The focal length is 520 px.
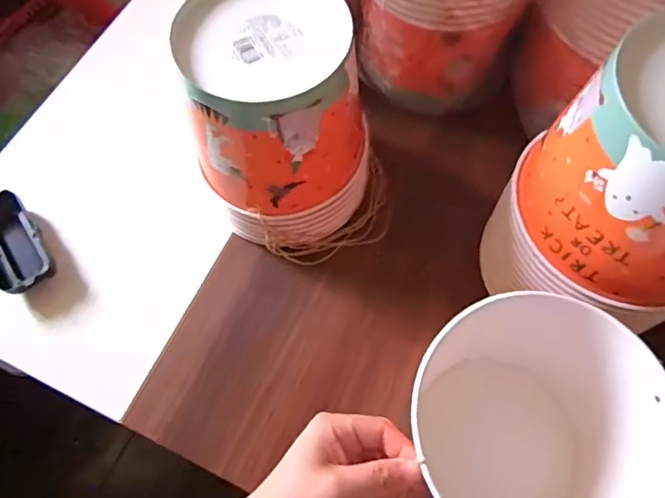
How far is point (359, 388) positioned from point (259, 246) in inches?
6.55

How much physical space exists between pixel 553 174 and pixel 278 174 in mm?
201

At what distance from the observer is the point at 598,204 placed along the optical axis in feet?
1.05

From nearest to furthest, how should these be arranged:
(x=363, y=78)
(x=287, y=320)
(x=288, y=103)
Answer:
(x=288, y=103)
(x=287, y=320)
(x=363, y=78)

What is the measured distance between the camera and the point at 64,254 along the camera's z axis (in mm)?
517

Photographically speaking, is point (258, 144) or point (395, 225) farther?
point (395, 225)

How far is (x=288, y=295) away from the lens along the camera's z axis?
19.62 inches

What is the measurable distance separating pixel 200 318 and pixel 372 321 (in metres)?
0.16

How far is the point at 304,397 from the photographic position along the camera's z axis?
461mm

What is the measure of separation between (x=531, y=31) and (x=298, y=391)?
1.306 ft

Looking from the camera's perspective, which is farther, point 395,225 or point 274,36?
point 395,225

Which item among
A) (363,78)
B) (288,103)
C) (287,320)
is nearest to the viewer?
(288,103)

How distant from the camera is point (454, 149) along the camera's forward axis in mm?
563

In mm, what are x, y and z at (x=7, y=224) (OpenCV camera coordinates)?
(-329, -25, 523)

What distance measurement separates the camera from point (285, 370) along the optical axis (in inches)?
18.49

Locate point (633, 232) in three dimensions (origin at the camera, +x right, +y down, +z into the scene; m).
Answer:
(0.180, -0.010, 0.312)

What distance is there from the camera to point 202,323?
48.4 cm

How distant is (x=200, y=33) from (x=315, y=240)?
8.48 inches

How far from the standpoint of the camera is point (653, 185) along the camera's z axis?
0.28 m

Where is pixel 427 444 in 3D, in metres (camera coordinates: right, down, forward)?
(0.085, 0.175, 0.473)

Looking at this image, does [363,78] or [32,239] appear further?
[363,78]

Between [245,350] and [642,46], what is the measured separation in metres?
0.38

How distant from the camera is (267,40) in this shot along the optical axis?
383 mm
